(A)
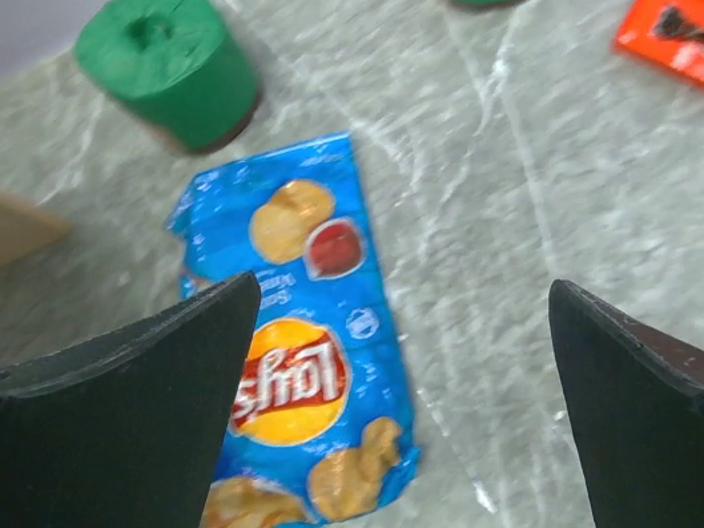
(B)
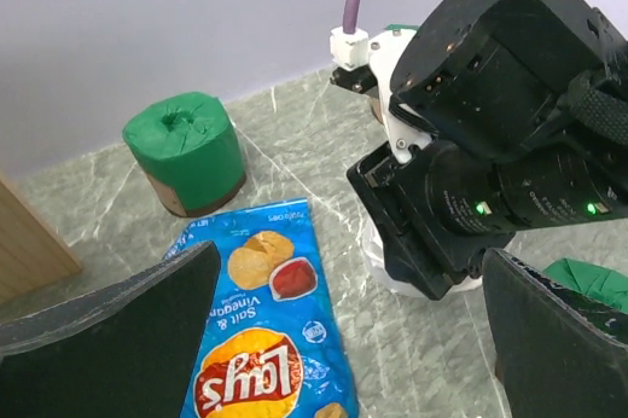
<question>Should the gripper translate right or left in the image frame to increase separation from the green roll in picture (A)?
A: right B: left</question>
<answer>A</answer>
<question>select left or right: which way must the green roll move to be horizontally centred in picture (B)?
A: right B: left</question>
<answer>A</answer>
